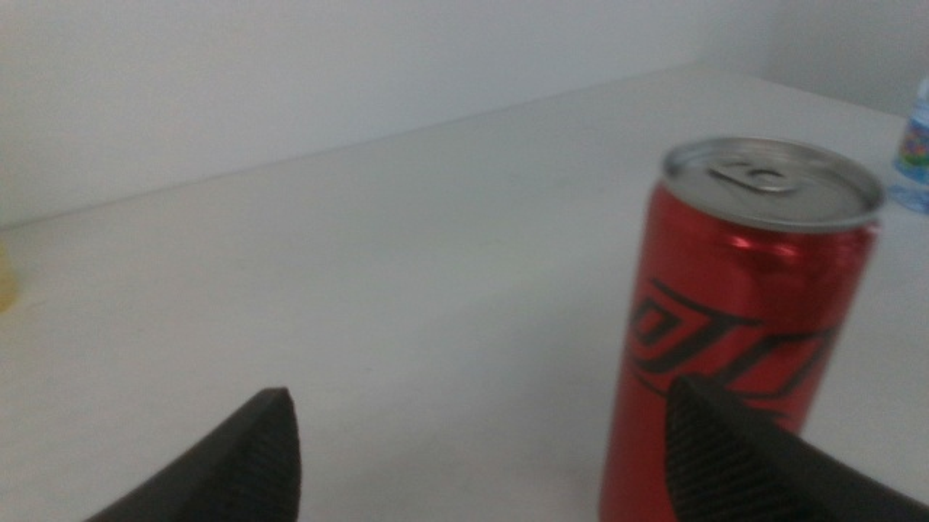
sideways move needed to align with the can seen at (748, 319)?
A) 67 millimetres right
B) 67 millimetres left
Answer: A
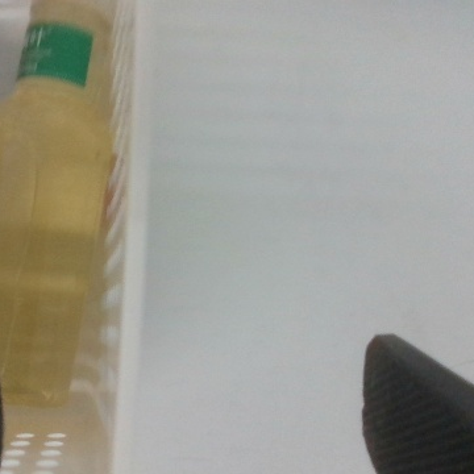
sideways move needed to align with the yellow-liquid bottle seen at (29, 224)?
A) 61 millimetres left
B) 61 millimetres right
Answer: A
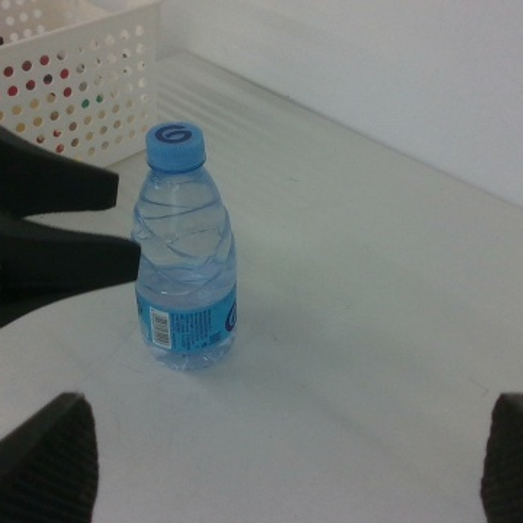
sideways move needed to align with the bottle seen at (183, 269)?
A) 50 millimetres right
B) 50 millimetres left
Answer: B
